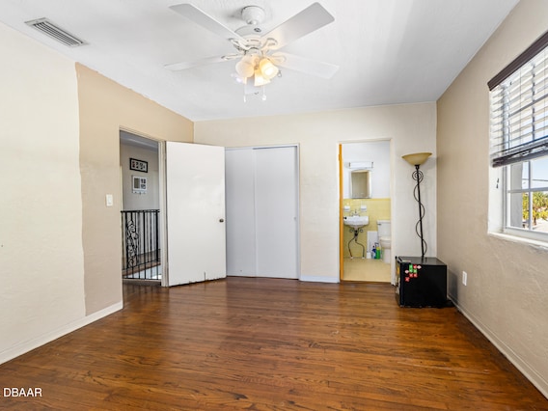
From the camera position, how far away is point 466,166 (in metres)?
2.60

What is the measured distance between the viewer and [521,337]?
1773mm

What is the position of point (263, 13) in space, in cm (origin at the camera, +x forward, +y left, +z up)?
(180, 7, 128)

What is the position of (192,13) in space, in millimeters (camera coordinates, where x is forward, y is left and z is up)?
(1420, 428, 1004)

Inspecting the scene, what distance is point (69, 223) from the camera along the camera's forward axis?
7.95 feet

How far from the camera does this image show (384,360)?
1.90 m

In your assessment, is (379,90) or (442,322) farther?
(379,90)

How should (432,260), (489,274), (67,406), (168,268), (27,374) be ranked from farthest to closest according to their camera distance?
1. (168,268)
2. (432,260)
3. (489,274)
4. (27,374)
5. (67,406)

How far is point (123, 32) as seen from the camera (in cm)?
206

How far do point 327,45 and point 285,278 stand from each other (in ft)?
10.1

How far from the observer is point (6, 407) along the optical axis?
60.2 inches

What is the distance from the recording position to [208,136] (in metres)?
4.27

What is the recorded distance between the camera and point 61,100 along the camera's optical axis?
2357 mm

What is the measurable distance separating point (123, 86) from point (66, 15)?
1.13 meters

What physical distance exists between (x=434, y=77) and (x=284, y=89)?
5.18ft

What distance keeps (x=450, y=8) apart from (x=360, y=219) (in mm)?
3618

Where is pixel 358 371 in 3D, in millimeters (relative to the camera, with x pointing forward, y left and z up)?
(1777, -553, -1091)

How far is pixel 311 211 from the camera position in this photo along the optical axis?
3920 millimetres

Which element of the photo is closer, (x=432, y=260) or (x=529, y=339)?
(x=529, y=339)

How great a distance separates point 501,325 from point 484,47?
219 cm

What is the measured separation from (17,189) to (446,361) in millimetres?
3351

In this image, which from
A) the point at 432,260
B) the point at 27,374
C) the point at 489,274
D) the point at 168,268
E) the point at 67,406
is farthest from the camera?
the point at 168,268

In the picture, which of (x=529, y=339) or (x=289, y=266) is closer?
(x=529, y=339)
